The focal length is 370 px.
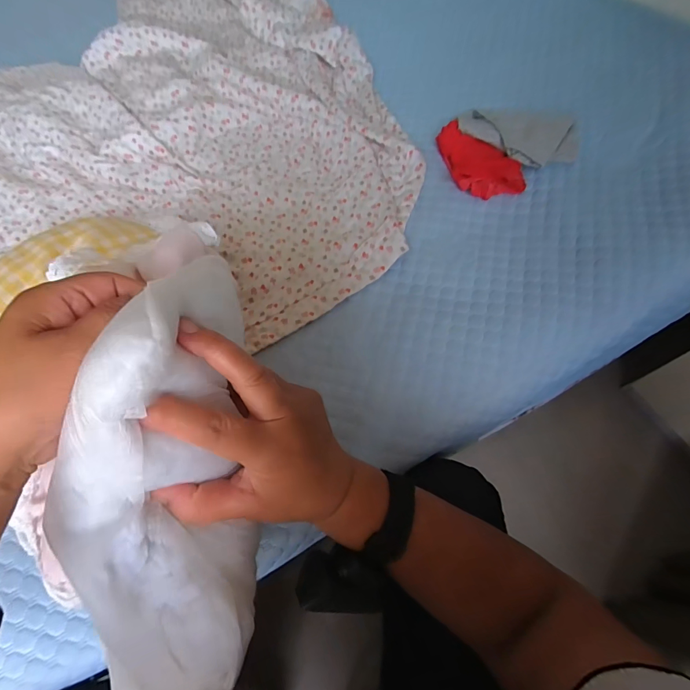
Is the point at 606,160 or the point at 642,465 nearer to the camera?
the point at 606,160

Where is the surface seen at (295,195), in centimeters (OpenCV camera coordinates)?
(-7.6, -23.1, 56.8)

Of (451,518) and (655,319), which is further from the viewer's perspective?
(655,319)

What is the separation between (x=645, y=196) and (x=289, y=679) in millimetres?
961

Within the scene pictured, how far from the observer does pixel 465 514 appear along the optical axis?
0.301m

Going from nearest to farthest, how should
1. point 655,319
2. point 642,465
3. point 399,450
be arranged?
point 399,450 → point 655,319 → point 642,465

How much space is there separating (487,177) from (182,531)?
543mm

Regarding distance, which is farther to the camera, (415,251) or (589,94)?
(589,94)

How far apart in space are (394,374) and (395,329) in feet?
0.199

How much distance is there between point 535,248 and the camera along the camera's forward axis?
0.484 metres

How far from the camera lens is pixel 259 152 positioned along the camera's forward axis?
0.631m

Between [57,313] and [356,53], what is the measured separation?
2.307ft

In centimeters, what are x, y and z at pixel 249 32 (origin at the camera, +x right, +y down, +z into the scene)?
(-18.6, -60.6, 71.5)

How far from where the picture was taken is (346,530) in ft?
0.847

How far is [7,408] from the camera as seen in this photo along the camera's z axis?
0.541ft

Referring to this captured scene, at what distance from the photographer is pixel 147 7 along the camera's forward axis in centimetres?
87.8

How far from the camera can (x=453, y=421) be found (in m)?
0.401

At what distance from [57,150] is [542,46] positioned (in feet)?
2.772

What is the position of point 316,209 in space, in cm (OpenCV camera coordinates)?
(-4.2, -20.4, 55.3)

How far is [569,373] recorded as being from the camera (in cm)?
43.6

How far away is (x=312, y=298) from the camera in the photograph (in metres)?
0.480

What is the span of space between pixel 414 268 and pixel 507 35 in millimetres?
556

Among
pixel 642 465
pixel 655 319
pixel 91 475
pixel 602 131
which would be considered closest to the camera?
pixel 91 475
